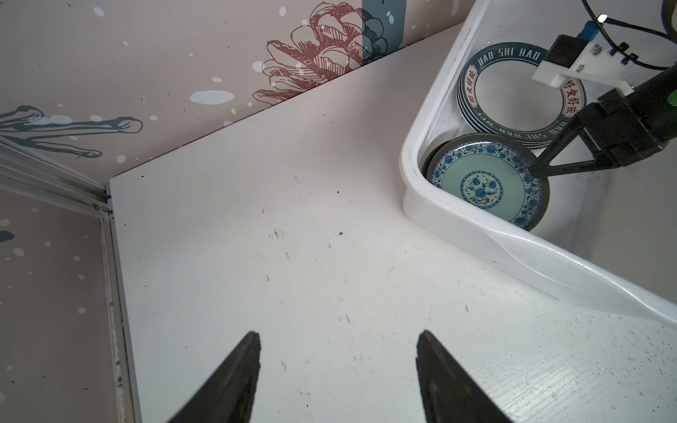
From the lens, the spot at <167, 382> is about 312 mm away.
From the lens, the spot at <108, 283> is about 403 mm away.
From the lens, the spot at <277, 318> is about 327 mm away.
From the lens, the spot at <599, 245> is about 322 mm away.
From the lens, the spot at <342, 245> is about 352 mm away.
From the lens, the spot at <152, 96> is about 354 mm away.
